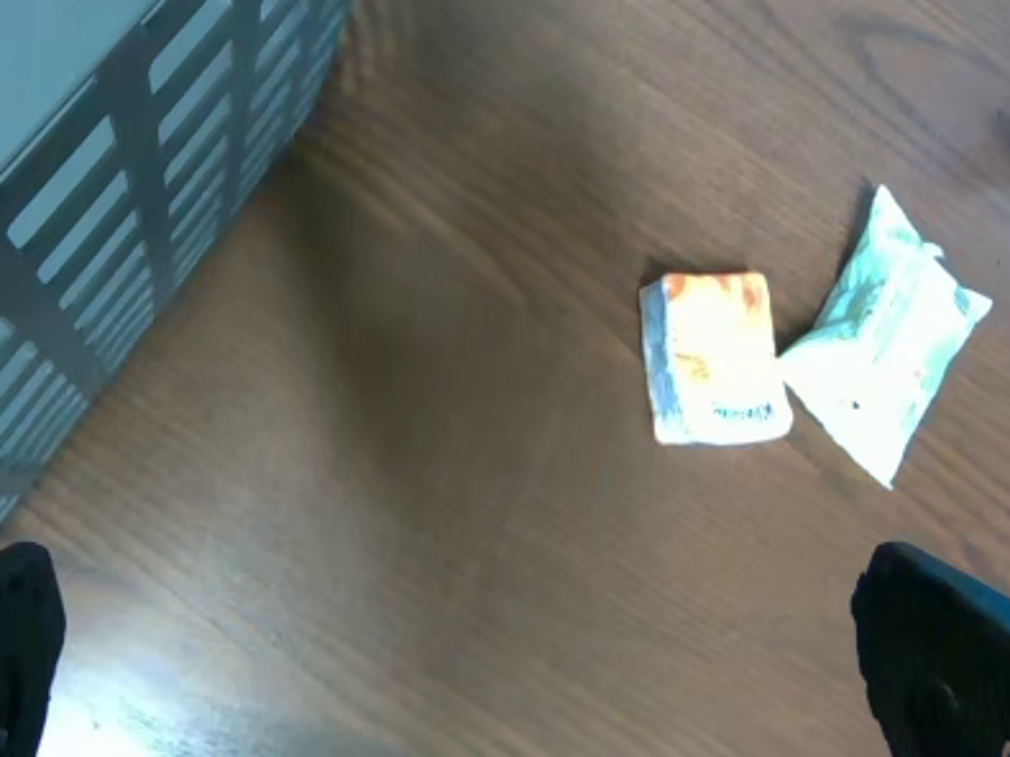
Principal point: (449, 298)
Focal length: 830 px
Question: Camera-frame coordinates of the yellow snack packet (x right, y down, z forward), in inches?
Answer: (4.6, 1.8, 14.2)

